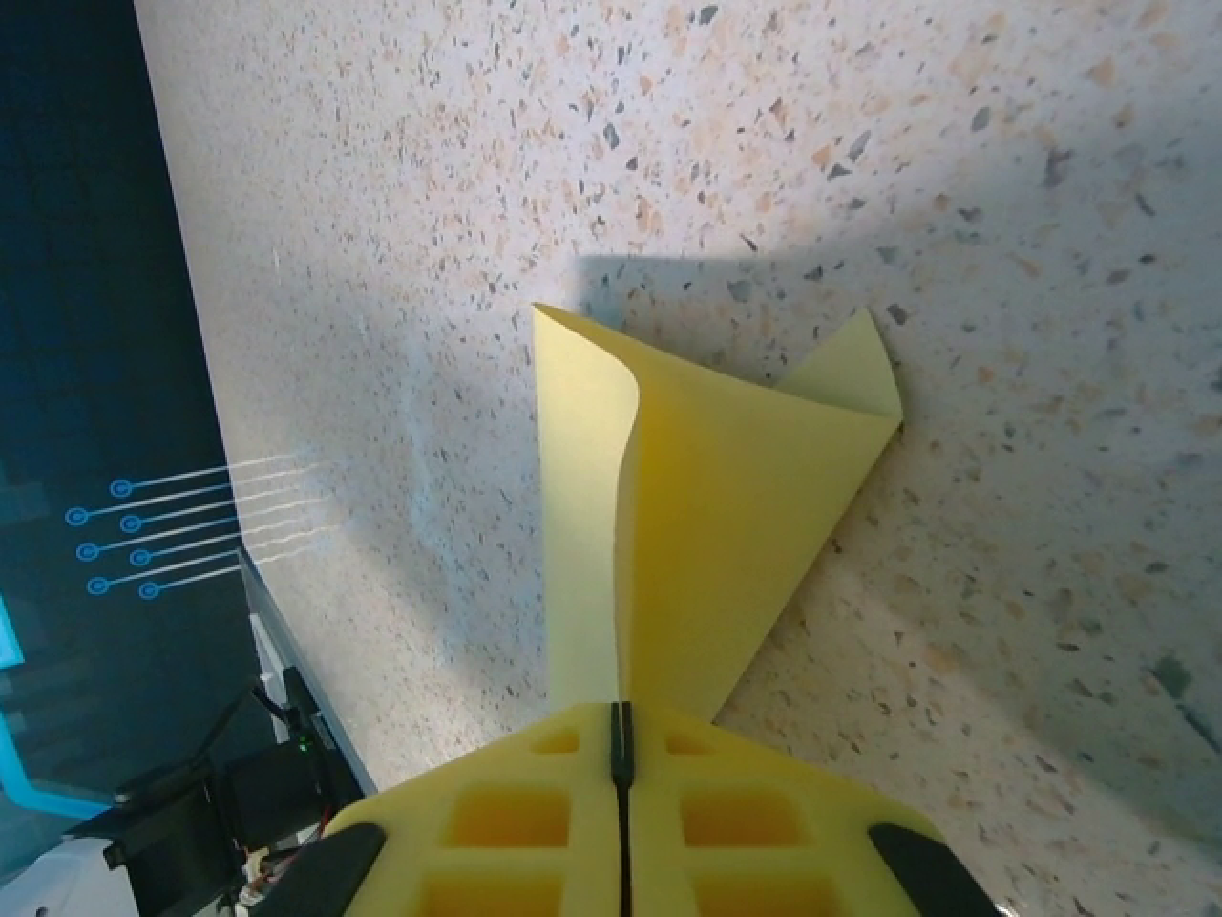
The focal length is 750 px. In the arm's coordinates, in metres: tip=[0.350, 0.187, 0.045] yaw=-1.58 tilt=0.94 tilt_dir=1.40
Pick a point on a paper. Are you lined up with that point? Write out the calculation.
Paper: pixel (726, 516)
Going straight down, the gripper lands at: (826, 642)
Gap right in the picture ≈ -0.008 m
Gap up in the picture ≈ 0.023 m
Picture right, in the arm's axes = (cos(yaw), sin(yaw)) = (cos(-1.58), sin(-1.58)) = (-0.009, -1.000)
Picture up, in the arm's axes = (-sin(yaw), cos(yaw)) = (1.000, -0.009)
Move = gap right × picture right + gap up × picture up = -0.008 × (-0.009, -1.000) + 0.023 × (1.000, -0.009) = (0.023, 0.008) m
Goal = tip + move = (0.350, 0.187) + (0.023, 0.008) = (0.373, 0.195) m
Distance to move = √(0.023² + 0.008²) = 0.024 m
Lined up (within 0.02 m)? 0.024 ≥ 0.02, so no
